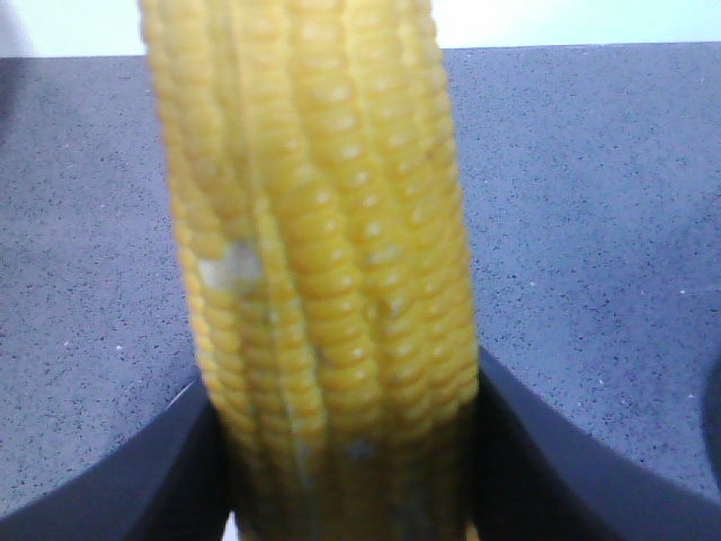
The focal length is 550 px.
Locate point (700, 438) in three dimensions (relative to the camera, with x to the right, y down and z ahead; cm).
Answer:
(23.4, 12.6, 37.6)

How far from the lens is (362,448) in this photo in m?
0.091

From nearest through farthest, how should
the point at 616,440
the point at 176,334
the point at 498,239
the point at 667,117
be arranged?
the point at 616,440 < the point at 176,334 < the point at 498,239 < the point at 667,117

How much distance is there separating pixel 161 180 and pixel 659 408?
1.397 ft

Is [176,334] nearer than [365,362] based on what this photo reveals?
No

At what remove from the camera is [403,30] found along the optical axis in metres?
0.077

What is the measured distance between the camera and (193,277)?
0.289 feet

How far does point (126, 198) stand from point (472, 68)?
1.132 ft

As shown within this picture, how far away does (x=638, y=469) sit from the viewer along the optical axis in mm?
74

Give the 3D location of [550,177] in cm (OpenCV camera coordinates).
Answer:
(17.3, -6.3, 48.0)

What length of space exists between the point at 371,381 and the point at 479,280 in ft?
1.178

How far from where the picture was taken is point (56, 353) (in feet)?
1.365

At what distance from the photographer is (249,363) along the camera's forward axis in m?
0.089

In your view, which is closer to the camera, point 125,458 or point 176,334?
point 125,458

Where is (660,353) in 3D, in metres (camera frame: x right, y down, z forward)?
(0.224, 0.074, 0.404)

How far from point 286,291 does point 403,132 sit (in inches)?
1.15

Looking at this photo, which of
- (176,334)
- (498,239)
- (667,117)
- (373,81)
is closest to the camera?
(373,81)

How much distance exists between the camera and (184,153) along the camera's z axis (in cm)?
7.9

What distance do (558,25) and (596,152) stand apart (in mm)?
142

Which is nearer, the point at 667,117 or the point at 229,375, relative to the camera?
the point at 229,375

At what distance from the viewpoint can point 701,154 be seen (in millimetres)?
487

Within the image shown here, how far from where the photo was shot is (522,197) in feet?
1.547

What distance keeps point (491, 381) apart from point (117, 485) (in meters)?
0.061
